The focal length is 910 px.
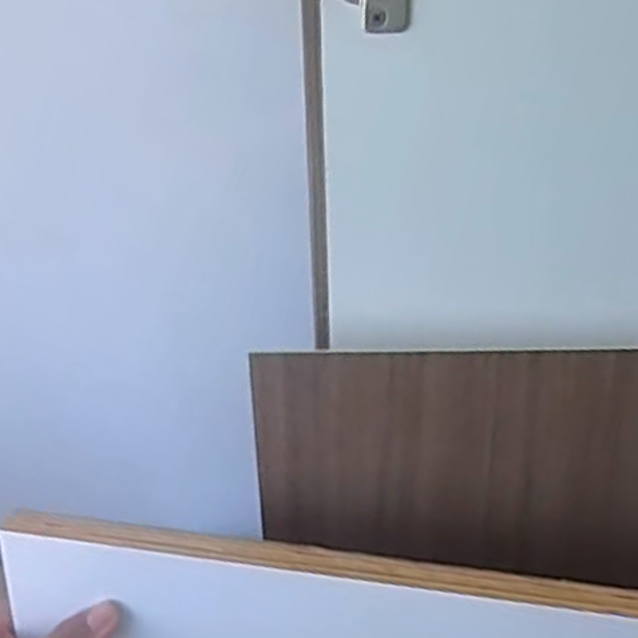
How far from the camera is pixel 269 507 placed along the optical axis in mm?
533

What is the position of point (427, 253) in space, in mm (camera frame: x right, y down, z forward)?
(56, -34, 476)

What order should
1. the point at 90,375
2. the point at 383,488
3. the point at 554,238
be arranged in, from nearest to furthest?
the point at 554,238 → the point at 383,488 → the point at 90,375

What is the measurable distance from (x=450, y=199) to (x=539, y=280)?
0.062 m

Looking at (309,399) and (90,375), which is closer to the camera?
(309,399)

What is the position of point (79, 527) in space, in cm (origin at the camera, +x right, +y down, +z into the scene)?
(-13.3, 11.6, 49.6)

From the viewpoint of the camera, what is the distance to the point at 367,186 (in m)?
0.470

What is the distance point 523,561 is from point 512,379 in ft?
0.399

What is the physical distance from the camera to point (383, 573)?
472 millimetres

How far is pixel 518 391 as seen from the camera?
0.492 metres

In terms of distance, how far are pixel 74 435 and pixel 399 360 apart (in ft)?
1.662

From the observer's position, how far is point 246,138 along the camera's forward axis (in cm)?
78.0

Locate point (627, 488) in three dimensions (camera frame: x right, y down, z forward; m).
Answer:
(0.171, 0.094, 0.514)

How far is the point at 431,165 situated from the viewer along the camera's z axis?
46.1cm

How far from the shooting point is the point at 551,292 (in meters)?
0.473

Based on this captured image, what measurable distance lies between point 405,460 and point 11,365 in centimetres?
48.5

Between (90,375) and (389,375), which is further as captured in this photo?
(90,375)

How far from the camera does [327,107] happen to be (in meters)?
0.454

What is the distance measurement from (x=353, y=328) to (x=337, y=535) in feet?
0.423

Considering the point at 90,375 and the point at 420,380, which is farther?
the point at 90,375

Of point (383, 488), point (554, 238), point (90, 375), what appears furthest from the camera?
point (90, 375)

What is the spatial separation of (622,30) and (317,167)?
0.563 feet

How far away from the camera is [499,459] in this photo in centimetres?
51.0
